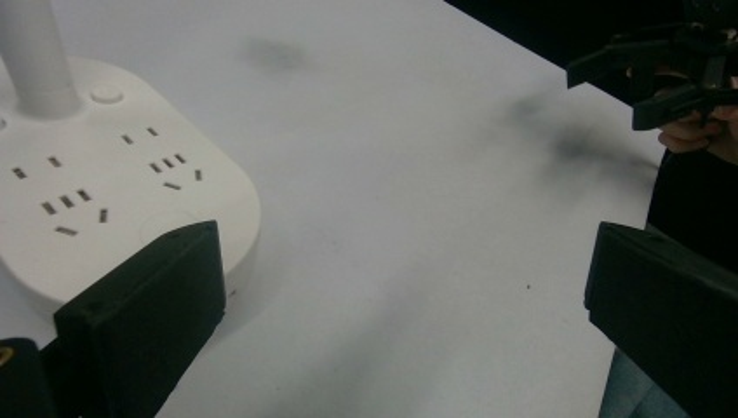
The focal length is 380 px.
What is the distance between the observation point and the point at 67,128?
18.0 centimetres

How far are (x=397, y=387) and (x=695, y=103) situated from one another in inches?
12.04

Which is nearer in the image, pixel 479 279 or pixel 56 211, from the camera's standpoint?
pixel 56 211

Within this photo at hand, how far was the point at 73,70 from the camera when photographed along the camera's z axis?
0.681 feet

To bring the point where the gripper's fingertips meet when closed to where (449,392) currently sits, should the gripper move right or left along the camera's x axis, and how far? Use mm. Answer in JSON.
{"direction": "right", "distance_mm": 30}

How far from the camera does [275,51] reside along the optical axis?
0.35 metres

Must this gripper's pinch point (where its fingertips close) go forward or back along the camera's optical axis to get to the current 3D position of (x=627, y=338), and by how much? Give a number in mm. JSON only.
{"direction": "back", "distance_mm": 37}

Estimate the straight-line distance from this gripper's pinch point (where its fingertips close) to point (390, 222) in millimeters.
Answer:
137

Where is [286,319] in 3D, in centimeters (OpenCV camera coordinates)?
(-4.1, 5.4, 18.6)

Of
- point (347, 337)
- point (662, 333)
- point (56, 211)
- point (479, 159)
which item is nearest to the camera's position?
point (662, 333)

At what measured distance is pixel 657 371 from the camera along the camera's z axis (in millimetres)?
71

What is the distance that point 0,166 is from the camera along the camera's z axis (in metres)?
0.16

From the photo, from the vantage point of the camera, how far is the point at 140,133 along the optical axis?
192mm

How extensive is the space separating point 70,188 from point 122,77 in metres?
0.09

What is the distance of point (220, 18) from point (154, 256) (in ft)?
1.17

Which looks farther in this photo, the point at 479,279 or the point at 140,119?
the point at 479,279

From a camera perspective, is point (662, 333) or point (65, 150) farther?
point (65, 150)

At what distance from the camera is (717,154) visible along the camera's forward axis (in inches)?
14.06

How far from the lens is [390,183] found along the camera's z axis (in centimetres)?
27.5

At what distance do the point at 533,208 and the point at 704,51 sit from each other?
0.18 m

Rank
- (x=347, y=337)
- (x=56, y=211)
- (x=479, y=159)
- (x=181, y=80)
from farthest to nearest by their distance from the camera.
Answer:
(x=479, y=159)
(x=181, y=80)
(x=347, y=337)
(x=56, y=211)

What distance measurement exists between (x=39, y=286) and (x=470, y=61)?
18.11 inches

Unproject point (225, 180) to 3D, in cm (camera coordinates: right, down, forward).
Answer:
(-7.2, -1.5, 18.9)

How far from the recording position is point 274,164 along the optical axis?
0.25 m

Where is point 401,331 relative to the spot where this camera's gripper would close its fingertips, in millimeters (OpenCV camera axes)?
(7, 57, 87)

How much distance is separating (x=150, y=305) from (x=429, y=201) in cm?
22.7

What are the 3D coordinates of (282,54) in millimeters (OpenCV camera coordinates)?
(-80, -142, 347)
